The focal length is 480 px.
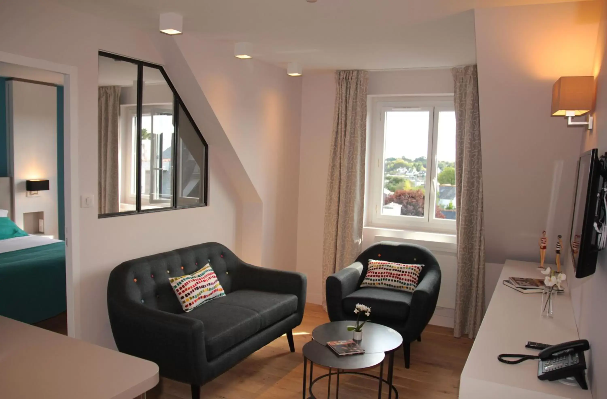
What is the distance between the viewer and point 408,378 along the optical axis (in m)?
3.65

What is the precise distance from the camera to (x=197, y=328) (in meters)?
2.91

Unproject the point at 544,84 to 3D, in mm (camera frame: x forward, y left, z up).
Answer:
(2969, -1502, 719)

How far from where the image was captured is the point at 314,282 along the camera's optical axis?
552cm

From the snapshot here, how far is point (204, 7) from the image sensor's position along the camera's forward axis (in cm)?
298

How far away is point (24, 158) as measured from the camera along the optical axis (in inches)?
226

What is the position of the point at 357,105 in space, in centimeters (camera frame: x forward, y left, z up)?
(500, -57, 99)

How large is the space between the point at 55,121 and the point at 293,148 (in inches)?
125

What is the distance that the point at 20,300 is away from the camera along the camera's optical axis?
3998 millimetres

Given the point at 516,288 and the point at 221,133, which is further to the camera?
the point at 221,133

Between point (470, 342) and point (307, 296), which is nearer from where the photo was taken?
point (470, 342)

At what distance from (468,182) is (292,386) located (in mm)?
2488

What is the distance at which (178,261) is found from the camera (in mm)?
3795

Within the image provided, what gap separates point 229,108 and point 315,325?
2.26m

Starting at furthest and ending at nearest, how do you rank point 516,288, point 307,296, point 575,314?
1. point 307,296
2. point 516,288
3. point 575,314

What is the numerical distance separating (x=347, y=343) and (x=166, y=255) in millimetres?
1586

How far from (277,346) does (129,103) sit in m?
2.35

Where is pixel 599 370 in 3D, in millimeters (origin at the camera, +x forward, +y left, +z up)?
(1686, -1046, -606)

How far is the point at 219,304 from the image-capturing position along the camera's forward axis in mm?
3713

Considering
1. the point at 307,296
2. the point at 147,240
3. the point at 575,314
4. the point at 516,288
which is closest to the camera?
the point at 575,314

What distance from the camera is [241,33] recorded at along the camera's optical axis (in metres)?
3.60

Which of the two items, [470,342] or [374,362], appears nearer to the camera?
[374,362]

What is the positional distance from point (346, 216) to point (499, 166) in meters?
1.89
